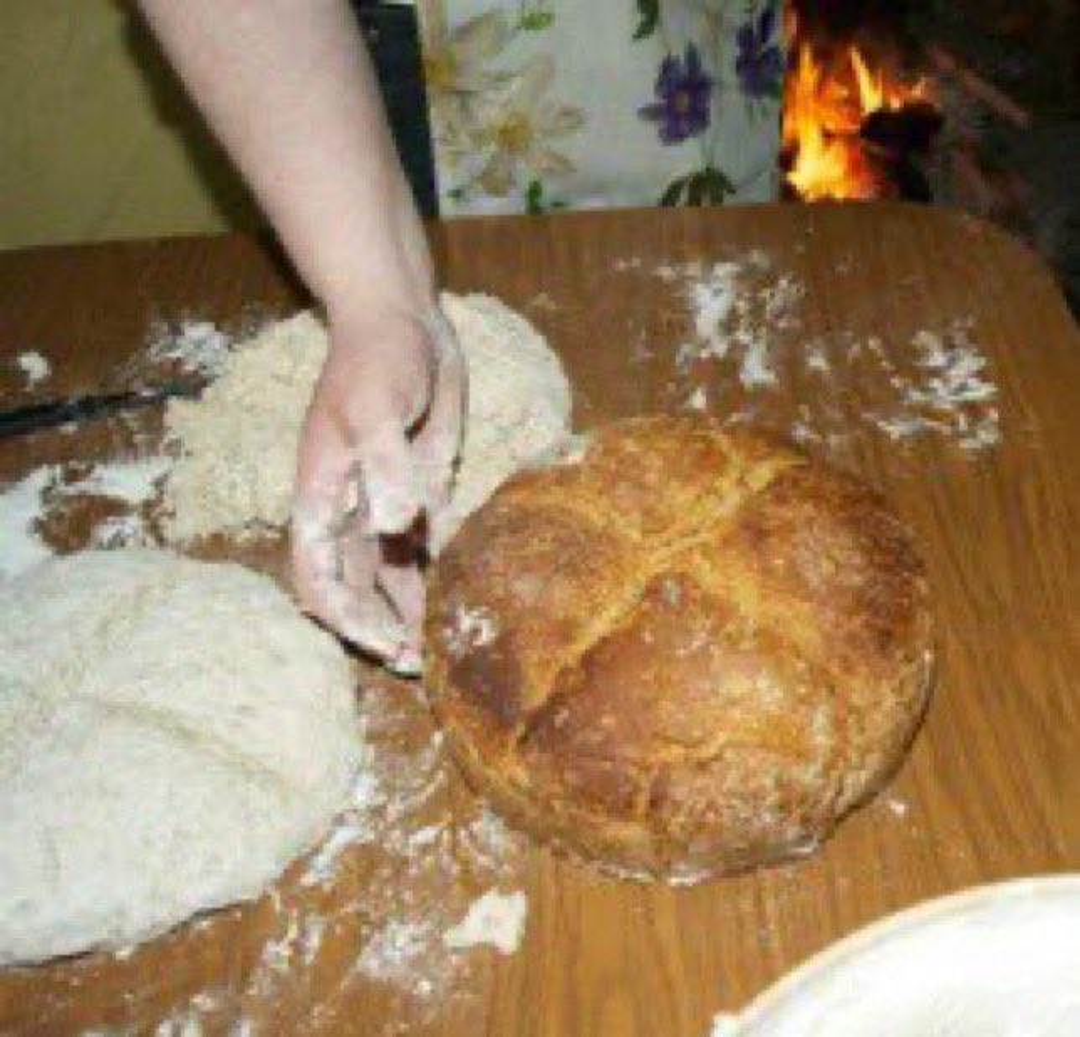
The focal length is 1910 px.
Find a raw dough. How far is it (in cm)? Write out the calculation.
Position in the image: (282, 391)
Edges: (175, 465), (564, 378)
Size in the image = √((564 − 175)² + (465 − 378)²) = 399 px
True size ≈ 22.5 cm
Depth = focal length × true size ÷ size in the image = 1910 × 22.5 ÷ 399 = 107.7 cm
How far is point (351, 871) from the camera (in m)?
0.921
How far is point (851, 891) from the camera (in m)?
0.894
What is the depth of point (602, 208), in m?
1.240
